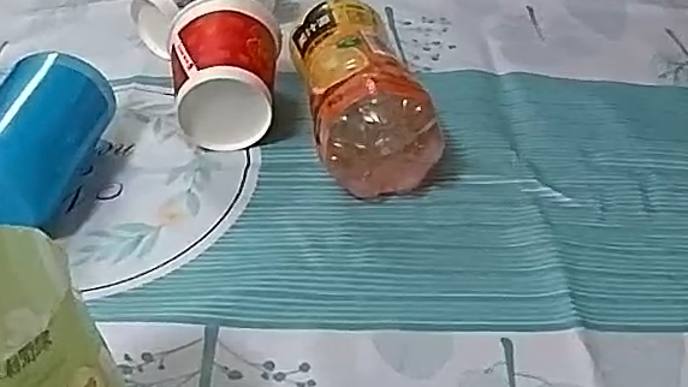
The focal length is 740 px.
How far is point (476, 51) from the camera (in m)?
0.482
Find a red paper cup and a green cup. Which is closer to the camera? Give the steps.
Red paper cup: pixel (224, 45), depth ≈ 39.3 cm
Green cup: pixel (16, 370), depth ≈ 19.0 cm
Depths: 19.0 < 39.3
Answer: green cup
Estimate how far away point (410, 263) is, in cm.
33.9
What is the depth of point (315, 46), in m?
0.394
